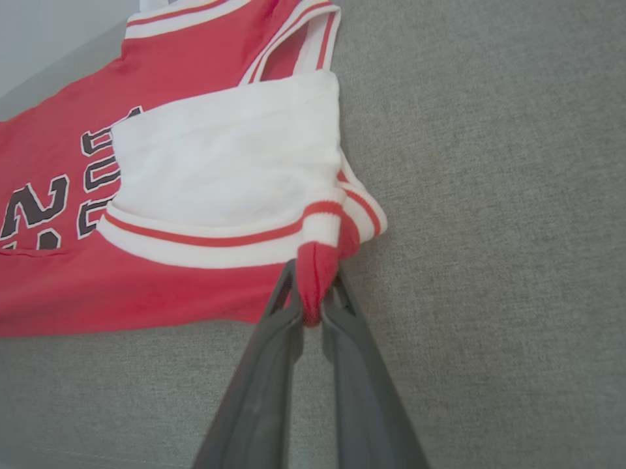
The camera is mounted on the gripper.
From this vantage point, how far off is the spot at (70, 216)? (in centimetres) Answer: 20.5 centimetres
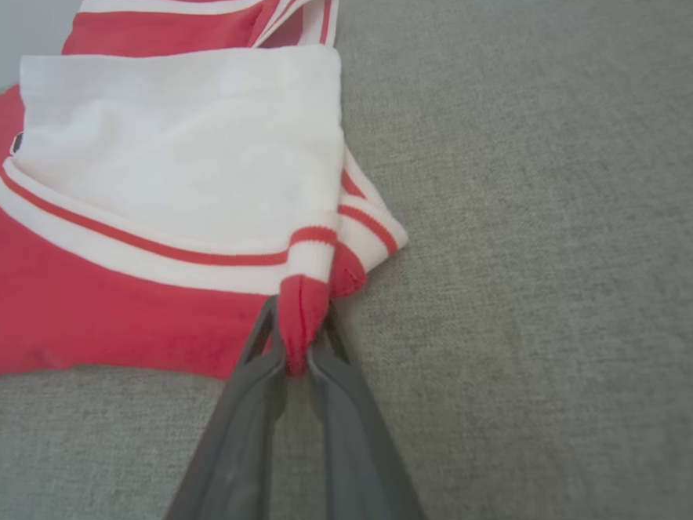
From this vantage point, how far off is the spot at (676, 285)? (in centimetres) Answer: 9.4 centimetres
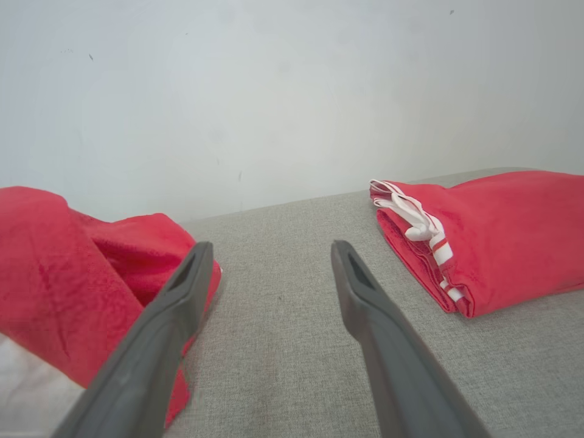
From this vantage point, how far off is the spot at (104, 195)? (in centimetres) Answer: 54.7 centimetres
